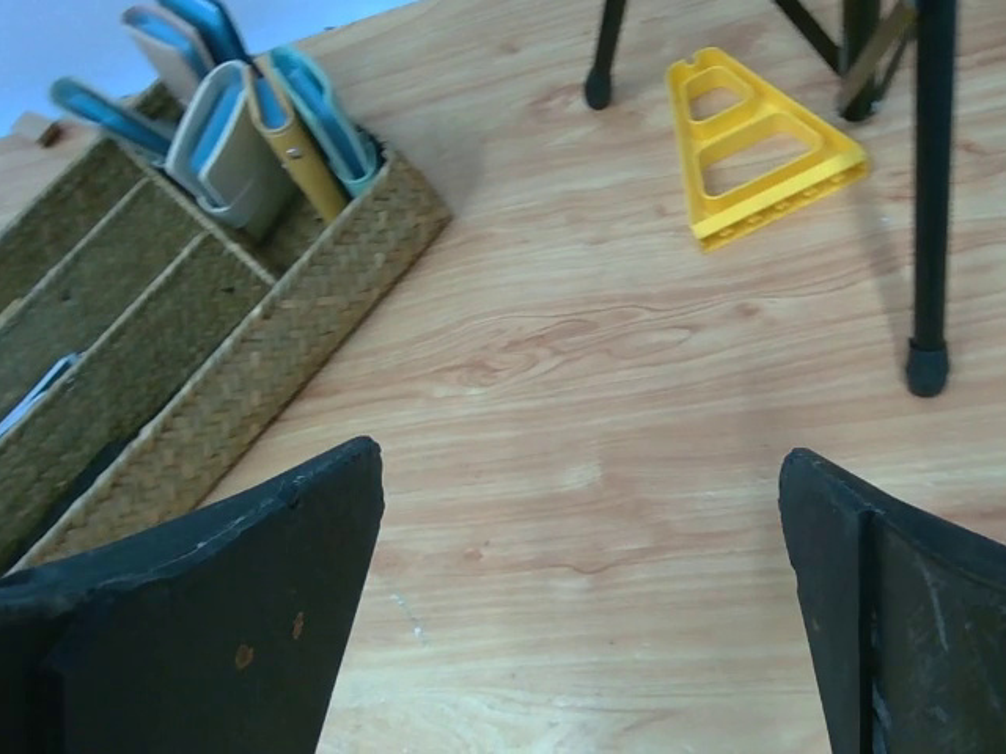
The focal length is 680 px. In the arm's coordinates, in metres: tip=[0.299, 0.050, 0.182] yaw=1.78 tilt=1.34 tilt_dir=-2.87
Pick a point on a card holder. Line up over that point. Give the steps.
Card holder: pixel (222, 164)
Going straight down, the gripper lands at: (703, 576)
Offset right in the picture ≈ -0.244 m
Offset up in the picture ≈ 0.224 m
Picture right, in the arm's axes = (cos(yaw), sin(yaw)) = (cos(1.78), sin(1.78)) = (-0.208, 0.978)
Picture up, in the arm's axes = (-sin(yaw), cos(yaw)) = (-0.978, -0.208)
Move = offset right × picture right + offset up × picture up = -0.244 × (-0.208, 0.978) + 0.224 × (-0.978, -0.208) = (-0.168, -0.285) m
Target = tip + move = (0.299, 0.050) + (-0.168, -0.285) = (0.131, -0.235) m
Distance to move = √((-0.168)² + (-0.285)²) = 0.331 m
Lined up already (within 0.02 m)? 0.331 ≥ 0.02, so no
